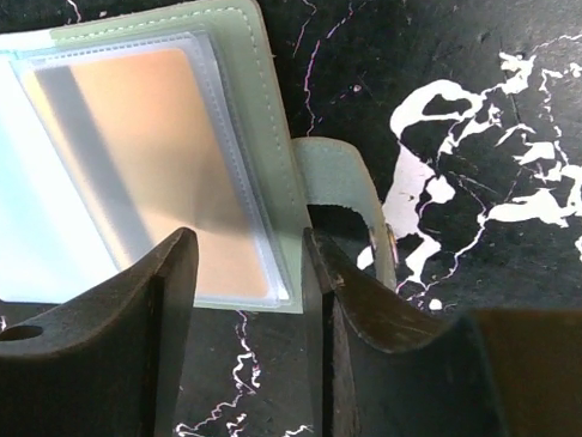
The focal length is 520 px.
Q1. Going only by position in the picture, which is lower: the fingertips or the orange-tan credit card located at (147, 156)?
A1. the fingertips

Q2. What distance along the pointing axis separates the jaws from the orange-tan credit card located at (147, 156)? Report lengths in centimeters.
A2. 2.2

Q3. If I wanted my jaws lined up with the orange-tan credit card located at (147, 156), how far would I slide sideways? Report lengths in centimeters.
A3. 2.9 left

